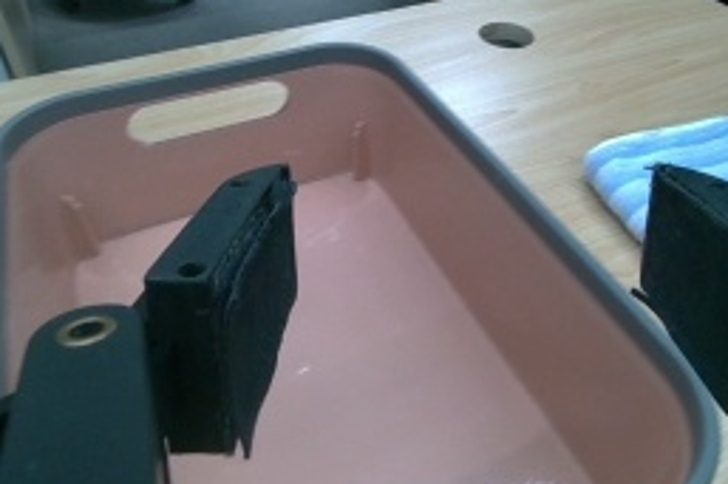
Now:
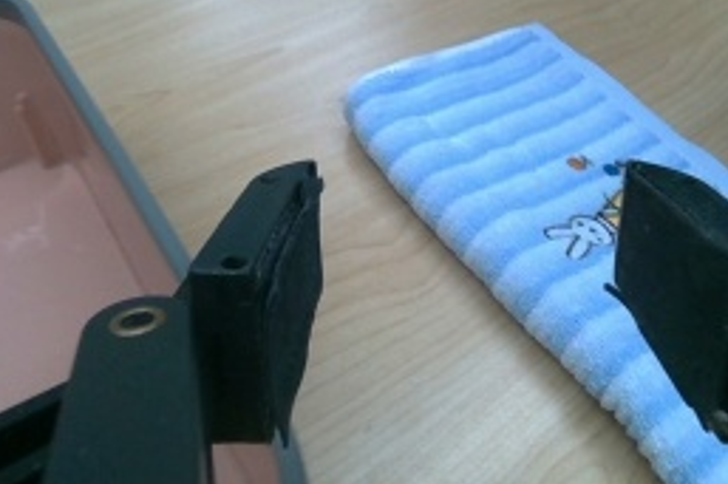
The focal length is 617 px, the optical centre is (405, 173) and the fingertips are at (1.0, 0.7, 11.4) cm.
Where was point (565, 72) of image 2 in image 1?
out of view
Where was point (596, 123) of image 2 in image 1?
out of view
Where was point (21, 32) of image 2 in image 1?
[385, 79]
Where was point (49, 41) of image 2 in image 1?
[427, 89]
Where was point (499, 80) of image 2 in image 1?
[711, 158]
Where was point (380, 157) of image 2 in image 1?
[622, 207]
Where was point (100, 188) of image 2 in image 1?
[413, 202]
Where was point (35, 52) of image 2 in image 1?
[399, 95]
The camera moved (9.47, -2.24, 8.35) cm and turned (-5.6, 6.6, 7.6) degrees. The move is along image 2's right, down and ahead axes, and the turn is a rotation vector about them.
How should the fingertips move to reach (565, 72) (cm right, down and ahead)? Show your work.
Match in image 1: out of view, so can't triangulate
Estimated depth ≈ 32.5 cm
Right of the camera = (x - centre x) * depth / focal length = (565 - 405) * 32.5 / 617 = 8.4 cm
Down from the camera = (y - centre y) * depth / focal length = (72 - 173) * 32.5 / 617 = -5.3 cm
From the fingertips = (right, down, depth) - fingertips = (8.4, -5.3, 32.5) - (1.0, 0.7, 11.4) = (7.4, -6.0, 21.1) cm
Between the fingers? no
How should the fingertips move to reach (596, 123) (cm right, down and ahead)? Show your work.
Match in image 1: out of view, so can't triangulate
Estimated depth ≈ 30.2 cm
Right of the camera = (x - centre x) * depth / focal length = (596 - 405) * 30.2 / 617 = 9.3 cm
Down from the camera = (y - centre y) * depth / focal length = (123 - 173) * 30.2 / 617 = -2.4 cm
From the fingertips = (right, down, depth) - fingertips = (9.3, -2.4, 30.2) - (1.0, 0.7, 11.4) = (8.3, -3.1, 18.8) cm
Between the fingers? no
